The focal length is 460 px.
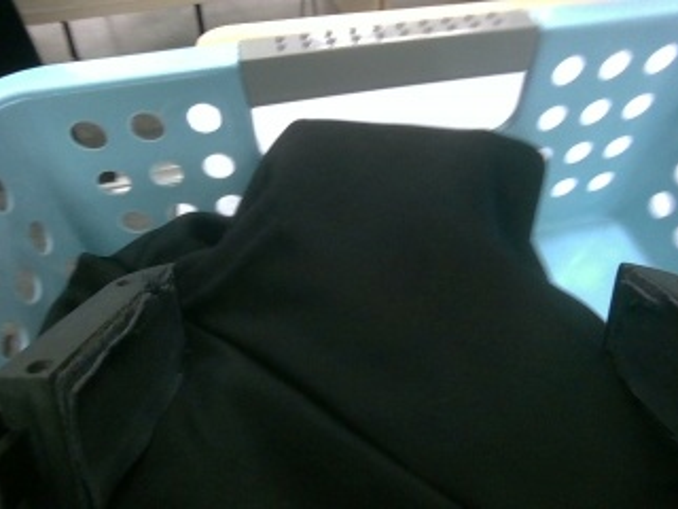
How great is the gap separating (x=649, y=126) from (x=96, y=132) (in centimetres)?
17.1

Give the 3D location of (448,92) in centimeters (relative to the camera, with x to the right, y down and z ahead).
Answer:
(3.1, -4.6, 13.1)

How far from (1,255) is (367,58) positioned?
3.90 inches

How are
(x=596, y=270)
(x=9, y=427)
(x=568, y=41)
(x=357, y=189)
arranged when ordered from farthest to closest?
(x=596, y=270)
(x=568, y=41)
(x=357, y=189)
(x=9, y=427)

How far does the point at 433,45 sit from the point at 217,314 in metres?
0.087

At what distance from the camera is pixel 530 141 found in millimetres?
148

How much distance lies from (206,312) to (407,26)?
0.089 meters

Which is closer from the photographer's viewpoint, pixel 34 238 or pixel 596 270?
pixel 34 238

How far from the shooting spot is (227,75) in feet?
0.381

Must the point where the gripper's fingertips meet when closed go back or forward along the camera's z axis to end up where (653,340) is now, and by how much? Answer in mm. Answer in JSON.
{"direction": "back", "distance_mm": 34}

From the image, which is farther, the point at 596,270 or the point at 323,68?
the point at 596,270

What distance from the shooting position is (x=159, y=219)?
0.135 meters

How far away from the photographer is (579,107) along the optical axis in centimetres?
14.1

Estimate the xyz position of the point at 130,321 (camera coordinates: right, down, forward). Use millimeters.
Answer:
(-33, 11, 74)

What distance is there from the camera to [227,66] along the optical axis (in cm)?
11.5

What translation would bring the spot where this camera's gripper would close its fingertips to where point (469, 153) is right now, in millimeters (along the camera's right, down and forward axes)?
(21, -33, 0)

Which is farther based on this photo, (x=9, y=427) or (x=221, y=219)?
(x=221, y=219)

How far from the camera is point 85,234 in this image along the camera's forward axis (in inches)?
5.29

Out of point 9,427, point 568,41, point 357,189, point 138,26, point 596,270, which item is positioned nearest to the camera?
point 9,427

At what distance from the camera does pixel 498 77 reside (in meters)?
0.129

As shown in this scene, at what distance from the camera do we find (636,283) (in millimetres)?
84

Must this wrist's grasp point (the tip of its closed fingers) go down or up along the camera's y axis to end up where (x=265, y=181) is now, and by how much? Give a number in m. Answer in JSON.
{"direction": "up", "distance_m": 0.025}

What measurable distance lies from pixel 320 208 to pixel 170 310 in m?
0.038

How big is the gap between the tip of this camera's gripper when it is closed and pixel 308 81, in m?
0.057

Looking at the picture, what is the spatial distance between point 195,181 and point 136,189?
0.056 feet

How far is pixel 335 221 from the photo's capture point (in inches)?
3.98

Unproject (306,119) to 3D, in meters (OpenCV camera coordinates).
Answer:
(-0.008, -0.034, 0.116)
